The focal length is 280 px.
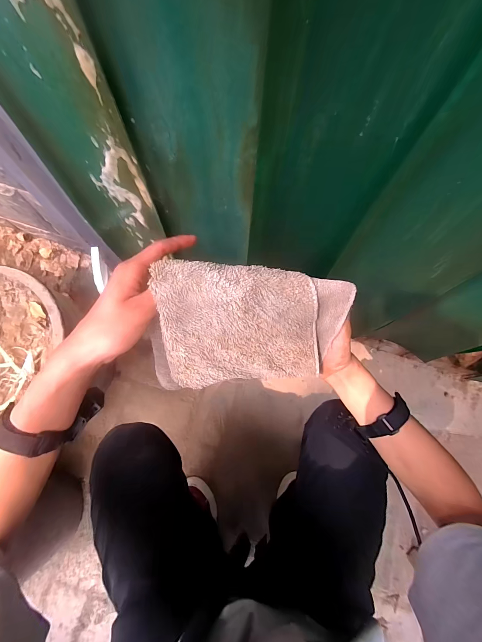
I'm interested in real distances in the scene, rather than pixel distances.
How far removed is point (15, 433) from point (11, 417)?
0.051 feet

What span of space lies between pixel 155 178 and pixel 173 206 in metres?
0.059

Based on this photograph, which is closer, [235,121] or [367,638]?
[235,121]

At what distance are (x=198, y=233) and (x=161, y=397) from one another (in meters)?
0.506

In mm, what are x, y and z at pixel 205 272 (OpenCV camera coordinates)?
(-33, -45, 259)

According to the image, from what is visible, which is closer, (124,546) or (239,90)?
(239,90)

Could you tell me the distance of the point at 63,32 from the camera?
245mm

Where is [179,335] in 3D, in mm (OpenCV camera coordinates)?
(-62, 15, 282)

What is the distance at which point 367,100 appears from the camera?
0.227 meters

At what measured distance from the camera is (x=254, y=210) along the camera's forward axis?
1.175ft

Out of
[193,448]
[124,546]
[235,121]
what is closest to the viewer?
[235,121]

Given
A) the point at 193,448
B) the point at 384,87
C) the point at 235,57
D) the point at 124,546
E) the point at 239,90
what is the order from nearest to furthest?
the point at 384,87 < the point at 235,57 < the point at 239,90 < the point at 124,546 < the point at 193,448

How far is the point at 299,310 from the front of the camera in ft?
0.935

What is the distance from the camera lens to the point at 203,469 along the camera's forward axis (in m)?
0.779

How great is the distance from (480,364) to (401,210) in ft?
2.523

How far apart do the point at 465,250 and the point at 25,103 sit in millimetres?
573

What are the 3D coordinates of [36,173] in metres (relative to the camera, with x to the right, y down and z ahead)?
(-0.368, -0.266, 0.505)

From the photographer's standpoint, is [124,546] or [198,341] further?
[124,546]

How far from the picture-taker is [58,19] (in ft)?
0.773

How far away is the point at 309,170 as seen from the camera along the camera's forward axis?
298mm

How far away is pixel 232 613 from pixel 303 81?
2.087 feet

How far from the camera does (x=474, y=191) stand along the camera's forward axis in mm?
274

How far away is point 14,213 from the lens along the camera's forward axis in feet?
2.630
